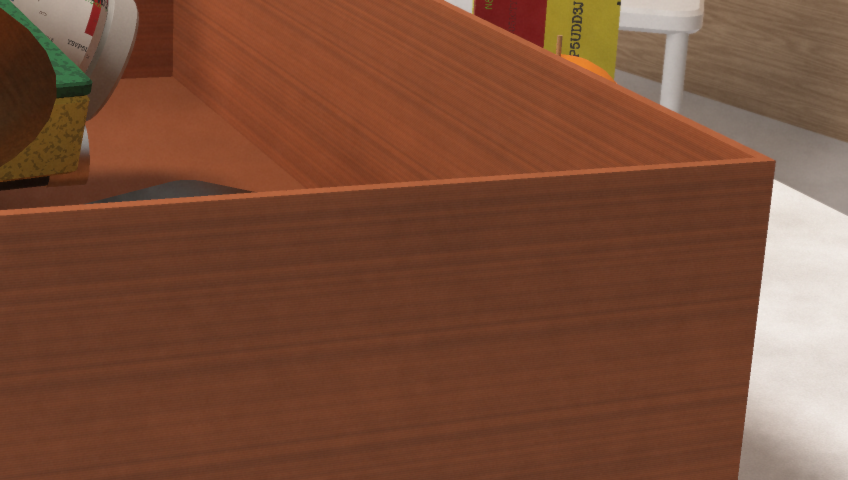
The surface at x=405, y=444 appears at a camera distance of 49 cm.
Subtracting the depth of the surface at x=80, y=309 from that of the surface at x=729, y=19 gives 333 cm.
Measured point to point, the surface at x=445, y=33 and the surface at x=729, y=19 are 315 cm apart.
